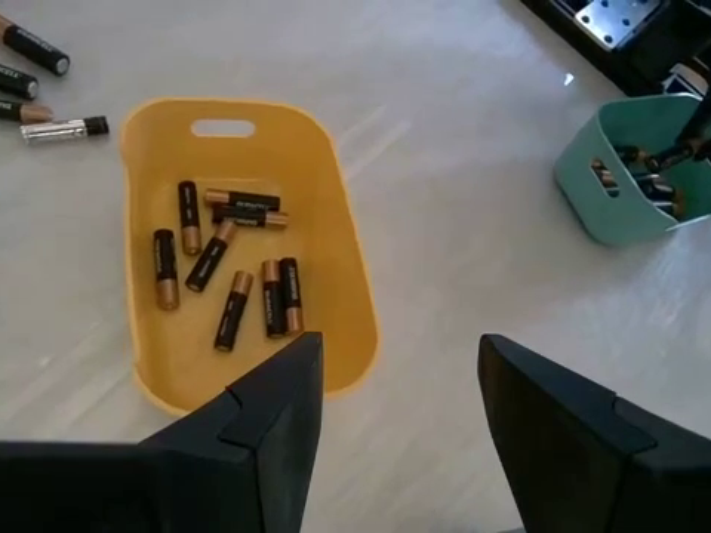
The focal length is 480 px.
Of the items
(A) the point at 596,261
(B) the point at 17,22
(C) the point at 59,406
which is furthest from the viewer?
(A) the point at 596,261

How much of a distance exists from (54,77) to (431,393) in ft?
0.96

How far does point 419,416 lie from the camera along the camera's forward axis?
0.27 m

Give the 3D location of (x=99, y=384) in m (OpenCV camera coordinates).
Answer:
(-0.121, 0.056, 0.221)

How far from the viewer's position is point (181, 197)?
26.8 cm

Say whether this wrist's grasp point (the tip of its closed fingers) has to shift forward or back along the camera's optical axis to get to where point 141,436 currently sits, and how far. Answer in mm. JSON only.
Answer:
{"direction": "forward", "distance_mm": 109}

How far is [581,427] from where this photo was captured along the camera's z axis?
0.07 metres

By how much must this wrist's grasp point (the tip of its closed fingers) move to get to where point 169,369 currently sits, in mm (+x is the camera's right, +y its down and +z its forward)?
(-98, 30, 121)

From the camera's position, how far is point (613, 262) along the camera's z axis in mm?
376

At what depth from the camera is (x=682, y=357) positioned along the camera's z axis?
357 millimetres

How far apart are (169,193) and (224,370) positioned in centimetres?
10.6

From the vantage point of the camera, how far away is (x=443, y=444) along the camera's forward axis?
0.875ft

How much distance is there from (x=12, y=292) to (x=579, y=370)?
33.4 cm

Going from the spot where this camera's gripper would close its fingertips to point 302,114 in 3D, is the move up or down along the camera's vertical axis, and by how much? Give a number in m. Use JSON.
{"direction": "up", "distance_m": 0.104}

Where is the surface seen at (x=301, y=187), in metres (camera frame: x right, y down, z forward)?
(-0.033, -0.048, 0.292)

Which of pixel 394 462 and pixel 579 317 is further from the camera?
pixel 579 317

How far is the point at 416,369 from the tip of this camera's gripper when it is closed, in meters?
0.18

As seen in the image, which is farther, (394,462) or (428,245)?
(428,245)

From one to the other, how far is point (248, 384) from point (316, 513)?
183 mm

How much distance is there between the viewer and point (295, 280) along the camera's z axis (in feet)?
0.88

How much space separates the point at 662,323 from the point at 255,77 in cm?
35.1

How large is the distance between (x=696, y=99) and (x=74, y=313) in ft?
1.53

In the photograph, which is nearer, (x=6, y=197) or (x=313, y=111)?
(x=6, y=197)

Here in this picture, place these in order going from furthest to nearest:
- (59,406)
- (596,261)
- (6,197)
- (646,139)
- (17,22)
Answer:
1. (646,139)
2. (596,261)
3. (17,22)
4. (6,197)
5. (59,406)

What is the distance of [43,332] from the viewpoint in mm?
222

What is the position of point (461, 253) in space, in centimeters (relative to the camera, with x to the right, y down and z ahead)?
(7.2, -0.9, 32.8)

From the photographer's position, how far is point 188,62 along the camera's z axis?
31.9 centimetres
